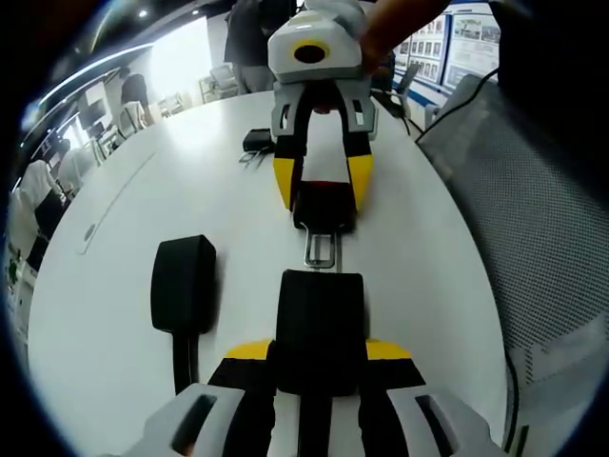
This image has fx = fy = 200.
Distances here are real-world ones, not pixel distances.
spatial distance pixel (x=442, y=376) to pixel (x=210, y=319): 18 cm.
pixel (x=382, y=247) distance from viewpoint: 16 cm.
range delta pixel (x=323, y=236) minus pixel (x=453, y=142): -5 cm.
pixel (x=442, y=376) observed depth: 10 cm.
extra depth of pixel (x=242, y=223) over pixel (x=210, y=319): 5 cm.
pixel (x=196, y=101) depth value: 271 cm.
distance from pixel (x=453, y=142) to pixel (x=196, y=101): 439 cm.
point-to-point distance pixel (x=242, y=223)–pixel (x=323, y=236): 8 cm.
